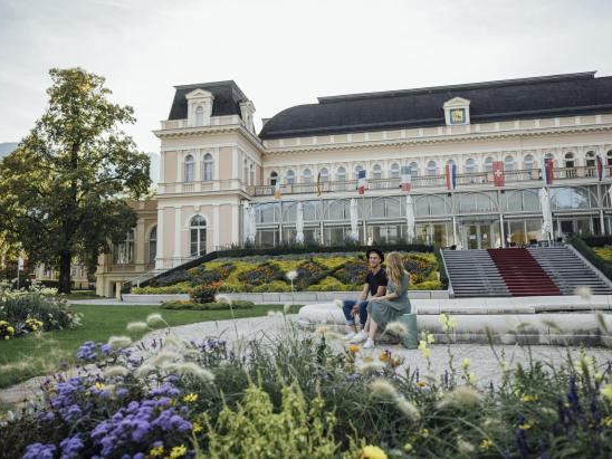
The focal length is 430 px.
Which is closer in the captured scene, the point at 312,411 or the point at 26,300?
the point at 312,411

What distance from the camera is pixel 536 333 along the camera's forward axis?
744 centimetres

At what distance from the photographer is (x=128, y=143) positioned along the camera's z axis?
111 ft

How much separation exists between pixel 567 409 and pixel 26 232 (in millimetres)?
34497

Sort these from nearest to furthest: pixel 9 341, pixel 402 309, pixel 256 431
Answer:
pixel 256 431, pixel 402 309, pixel 9 341

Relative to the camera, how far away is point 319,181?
1516 inches

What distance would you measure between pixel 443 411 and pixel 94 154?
34.8m

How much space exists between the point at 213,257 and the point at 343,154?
17771 millimetres

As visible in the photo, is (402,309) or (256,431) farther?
(402,309)

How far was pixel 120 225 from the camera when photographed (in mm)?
31987

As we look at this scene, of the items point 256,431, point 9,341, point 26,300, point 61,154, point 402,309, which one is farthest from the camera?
point 61,154

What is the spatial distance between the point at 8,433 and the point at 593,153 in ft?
143

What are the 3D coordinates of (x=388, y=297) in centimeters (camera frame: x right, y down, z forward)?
(134, 111, 706)

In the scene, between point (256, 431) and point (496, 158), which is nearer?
point (256, 431)

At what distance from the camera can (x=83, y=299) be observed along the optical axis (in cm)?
2775

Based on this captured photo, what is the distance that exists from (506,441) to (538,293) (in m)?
17.8

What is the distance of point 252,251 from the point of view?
27.5 meters

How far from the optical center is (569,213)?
32054 mm

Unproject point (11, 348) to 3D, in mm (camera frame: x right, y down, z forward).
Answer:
(-5437, 2209, 8124)

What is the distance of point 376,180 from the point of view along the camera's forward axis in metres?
35.6

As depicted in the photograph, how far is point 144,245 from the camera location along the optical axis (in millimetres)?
38547

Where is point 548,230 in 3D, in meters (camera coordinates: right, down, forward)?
(14.24, 0.07, 25.18)

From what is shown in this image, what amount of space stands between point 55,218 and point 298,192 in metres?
17.9
